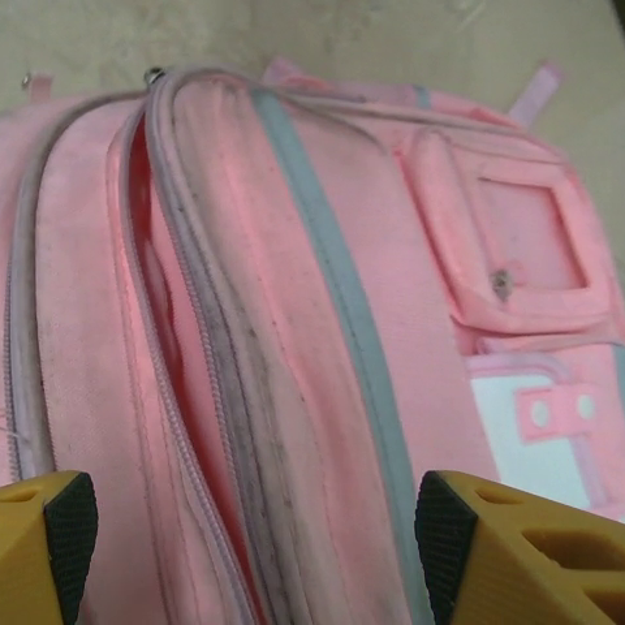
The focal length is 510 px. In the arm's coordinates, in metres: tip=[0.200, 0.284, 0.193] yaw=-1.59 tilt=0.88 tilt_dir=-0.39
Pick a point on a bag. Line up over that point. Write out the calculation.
Bag: at (361, 261)
Going straight down, the gripper lands at: (194, 492)
Error right in the image ~ 0.069 m
Error up in the image ~ 0.085 m
Image right, in the arm's axes = (cos(yaw), sin(yaw)) = (cos(-1.59), sin(-1.59)) = (-0.019, -1.000)
Image up, in the arm's axes = (-sin(yaw), cos(yaw)) = (1.000, -0.019)
Move = error right * image right + error up * image up = 0.069 * (-0.019, -1.000) + 0.085 * (1.000, -0.019) = (0.084, -0.071) m
New position = tip + move = (0.200, 0.284) + (0.084, -0.071) = (0.284, 0.213) m
Length of the move = sqrt(0.084**2 + (-0.071)**2) = 0.110 m
Already lined up (within 0.02 m)? 0.110 >= 0.02, so no
